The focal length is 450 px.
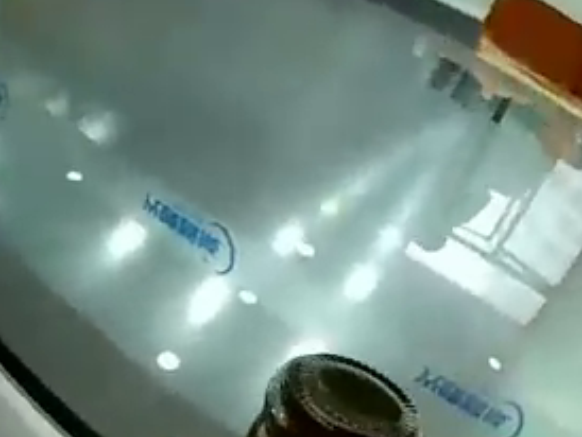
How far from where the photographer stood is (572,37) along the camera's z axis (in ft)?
0.55

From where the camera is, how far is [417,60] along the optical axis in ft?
2.14

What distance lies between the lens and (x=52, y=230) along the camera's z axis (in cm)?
112.3

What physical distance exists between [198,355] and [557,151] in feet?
2.79

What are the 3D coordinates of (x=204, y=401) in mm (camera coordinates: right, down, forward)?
(-214, 453, 1030)

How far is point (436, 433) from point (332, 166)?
56.3cm

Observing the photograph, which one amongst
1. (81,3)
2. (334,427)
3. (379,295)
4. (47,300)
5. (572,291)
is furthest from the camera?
(47,300)

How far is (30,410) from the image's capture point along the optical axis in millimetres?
1372

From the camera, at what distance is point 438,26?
1.807 feet

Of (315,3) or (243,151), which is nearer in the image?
(315,3)

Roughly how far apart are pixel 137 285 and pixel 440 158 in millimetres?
741

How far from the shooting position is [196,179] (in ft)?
2.87

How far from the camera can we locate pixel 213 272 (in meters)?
0.91

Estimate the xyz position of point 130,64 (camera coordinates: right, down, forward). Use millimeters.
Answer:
(-342, -332, 878)

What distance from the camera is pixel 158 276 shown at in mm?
982

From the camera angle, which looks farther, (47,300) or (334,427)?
(47,300)

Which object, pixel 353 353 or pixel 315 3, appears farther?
pixel 353 353

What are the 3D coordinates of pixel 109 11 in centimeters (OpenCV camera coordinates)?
(-40.6, -46.9, 87.1)

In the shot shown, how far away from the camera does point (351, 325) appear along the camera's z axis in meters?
0.81

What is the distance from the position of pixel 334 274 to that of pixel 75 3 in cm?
87.4

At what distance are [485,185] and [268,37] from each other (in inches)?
17.44

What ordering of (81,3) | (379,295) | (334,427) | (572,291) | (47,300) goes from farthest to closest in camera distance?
(47,300) → (81,3) → (379,295) → (572,291) → (334,427)

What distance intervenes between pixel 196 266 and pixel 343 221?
1.120ft
